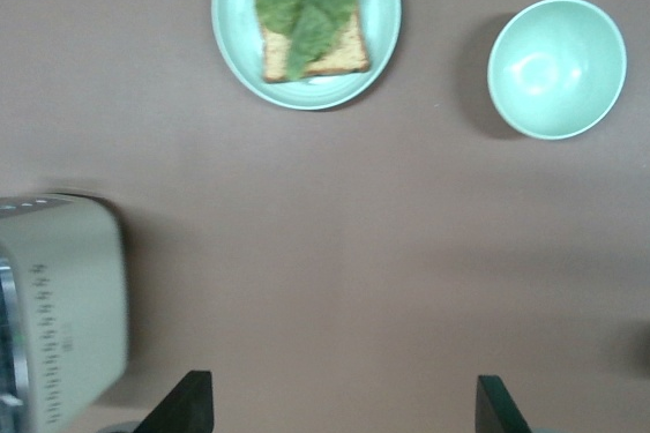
the white appliance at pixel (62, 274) lateral position vs fingertips: left: 0.299 m
forward reach from fingertips to the white appliance: 0.277 m
